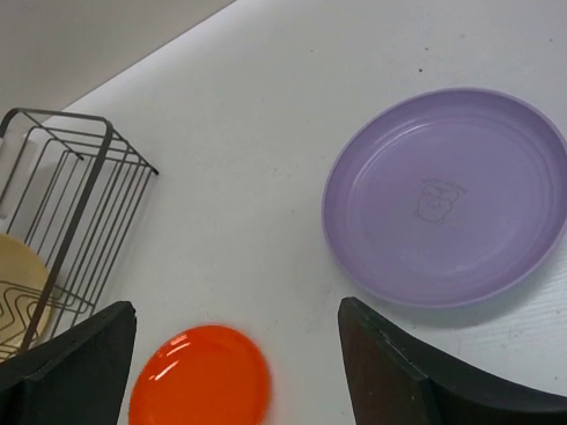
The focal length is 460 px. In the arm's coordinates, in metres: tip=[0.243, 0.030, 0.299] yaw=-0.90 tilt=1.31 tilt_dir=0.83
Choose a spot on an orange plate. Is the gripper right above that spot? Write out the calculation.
Orange plate: at (201, 390)
Going straight down, the gripper lands at: (423, 383)
Error right in the picture: about -0.218 m
Error up in the picture: about 0.006 m
Picture right, in the arm's axes = (cos(yaw), sin(yaw)) = (cos(-0.90), sin(-0.90)) = (0.622, -0.783)
Picture up, in the arm's axes = (-sin(yaw), cos(yaw)) = (0.783, 0.622)
Move = error right * picture right + error up * picture up = -0.218 * (0.622, -0.783) + 0.006 * (0.783, 0.622) = (-0.131, 0.174) m
Target = tip + move = (0.243, 0.030) + (-0.131, 0.174) = (0.112, 0.204) m
Length of the move = sqrt((-0.131)^2 + 0.174^2) = 0.218 m
Lined up (within 0.02 m)? 0.218 >= 0.02, so no
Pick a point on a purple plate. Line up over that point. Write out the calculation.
Purple plate: at (449, 196)
Going straight down, the gripper lands at: (423, 383)
Error right in the picture: about 0.047 m
Error up in the picture: about 0.149 m
Picture right, in the arm's axes = (cos(yaw), sin(yaw)) = (cos(-0.90), sin(-0.90)) = (0.622, -0.783)
Picture up, in the arm's axes = (-sin(yaw), cos(yaw)) = (0.783, 0.622)
Move = error right * picture right + error up * picture up = 0.047 * (0.622, -0.783) + 0.149 * (0.783, 0.622) = (0.146, 0.056) m
Target = tip + move = (0.243, 0.030) + (0.146, 0.056) = (0.389, 0.086) m
Length of the move = sqrt(0.146^2 + 0.056^2) = 0.156 m
Lined up before the move (within 0.02 m)? 0.156 >= 0.02, so no
